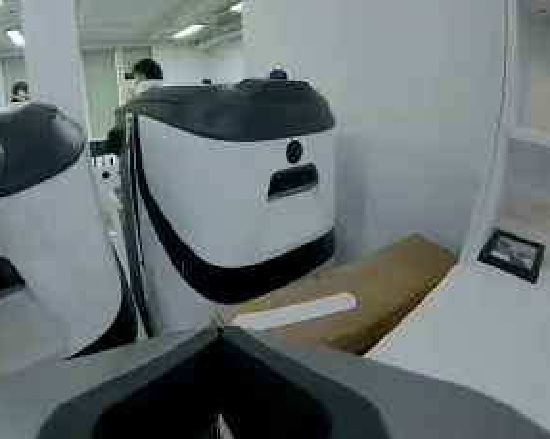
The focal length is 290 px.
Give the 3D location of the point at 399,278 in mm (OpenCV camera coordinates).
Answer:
(275, 132, 627)

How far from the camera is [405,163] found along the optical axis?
0.793 metres

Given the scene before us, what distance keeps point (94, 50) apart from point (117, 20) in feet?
1.841

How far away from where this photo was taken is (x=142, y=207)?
69.1cm

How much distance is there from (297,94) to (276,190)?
0.751 ft

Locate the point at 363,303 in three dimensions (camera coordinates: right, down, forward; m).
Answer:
(0.172, 0.163, 0.556)

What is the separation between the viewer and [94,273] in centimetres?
42.1

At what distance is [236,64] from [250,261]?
3842 mm

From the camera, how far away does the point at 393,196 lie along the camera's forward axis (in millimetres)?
854

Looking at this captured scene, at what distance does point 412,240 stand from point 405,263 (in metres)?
0.123

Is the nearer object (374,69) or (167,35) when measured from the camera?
(374,69)

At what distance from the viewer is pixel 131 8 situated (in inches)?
124.73

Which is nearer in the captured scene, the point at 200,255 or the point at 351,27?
the point at 200,255

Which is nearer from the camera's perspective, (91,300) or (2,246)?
(2,246)

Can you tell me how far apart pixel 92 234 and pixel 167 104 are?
33.6 centimetres

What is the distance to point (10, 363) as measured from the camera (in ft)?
1.004

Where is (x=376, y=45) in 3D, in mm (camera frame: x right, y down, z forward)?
(312, -500, 754)

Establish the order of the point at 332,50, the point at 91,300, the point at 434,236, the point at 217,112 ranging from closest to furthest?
the point at 91,300 → the point at 217,112 → the point at 434,236 → the point at 332,50

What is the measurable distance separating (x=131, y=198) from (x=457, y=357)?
0.791 meters

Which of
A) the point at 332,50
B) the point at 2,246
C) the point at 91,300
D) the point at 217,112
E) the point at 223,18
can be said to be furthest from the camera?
the point at 223,18

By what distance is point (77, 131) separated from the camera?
15.32 inches

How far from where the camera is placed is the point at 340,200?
1.042 m

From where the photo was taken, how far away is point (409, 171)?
2.589 ft
